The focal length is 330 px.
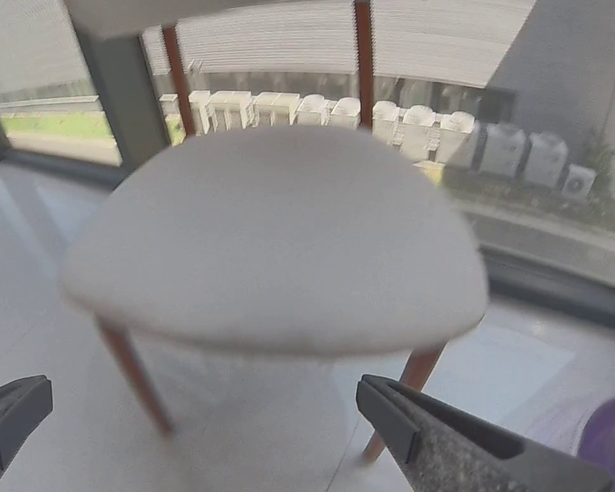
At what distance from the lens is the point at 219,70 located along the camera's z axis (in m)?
0.741

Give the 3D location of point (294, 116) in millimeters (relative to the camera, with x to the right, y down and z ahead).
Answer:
(-20, -311, 777)

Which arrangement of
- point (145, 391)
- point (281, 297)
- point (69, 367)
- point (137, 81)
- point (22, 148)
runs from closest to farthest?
point (281, 297)
point (145, 391)
point (69, 367)
point (137, 81)
point (22, 148)

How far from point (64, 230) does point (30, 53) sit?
0.802 meters

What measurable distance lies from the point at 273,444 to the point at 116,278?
1.490 feet

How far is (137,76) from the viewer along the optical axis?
75.9cm

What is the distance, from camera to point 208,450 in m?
0.527

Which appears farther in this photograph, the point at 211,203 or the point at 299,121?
the point at 299,121

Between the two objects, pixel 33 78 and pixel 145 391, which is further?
pixel 33 78

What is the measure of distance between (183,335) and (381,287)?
15.1 cm

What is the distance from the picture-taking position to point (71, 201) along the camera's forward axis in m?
1.081

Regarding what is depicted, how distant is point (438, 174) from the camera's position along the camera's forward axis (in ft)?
2.496

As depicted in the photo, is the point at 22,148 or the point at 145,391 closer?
the point at 145,391

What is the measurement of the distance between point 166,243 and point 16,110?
1.731 metres

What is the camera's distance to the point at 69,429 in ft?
1.658

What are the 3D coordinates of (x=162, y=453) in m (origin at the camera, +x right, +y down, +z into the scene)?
(-0.238, 0.391, 0.510)

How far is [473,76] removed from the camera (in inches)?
23.34

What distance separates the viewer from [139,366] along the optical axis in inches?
15.08

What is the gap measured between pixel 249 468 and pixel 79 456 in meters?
0.332

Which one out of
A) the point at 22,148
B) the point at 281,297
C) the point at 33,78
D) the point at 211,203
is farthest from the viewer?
the point at 22,148

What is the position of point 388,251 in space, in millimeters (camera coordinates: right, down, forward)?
(66, 4, 281)

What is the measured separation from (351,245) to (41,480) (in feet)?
2.323

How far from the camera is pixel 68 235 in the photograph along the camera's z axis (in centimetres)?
93.2
